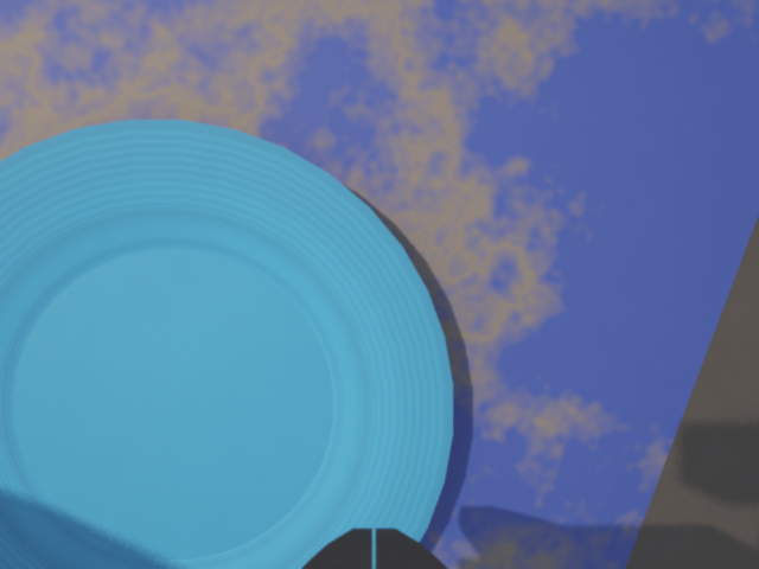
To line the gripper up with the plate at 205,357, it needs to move 67 millimeters left.
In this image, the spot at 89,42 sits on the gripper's left.
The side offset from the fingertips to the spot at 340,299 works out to 13 millimeters left.
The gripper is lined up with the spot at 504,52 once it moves 53 millimeters right and 166 millimeters up.
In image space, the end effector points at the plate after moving up.
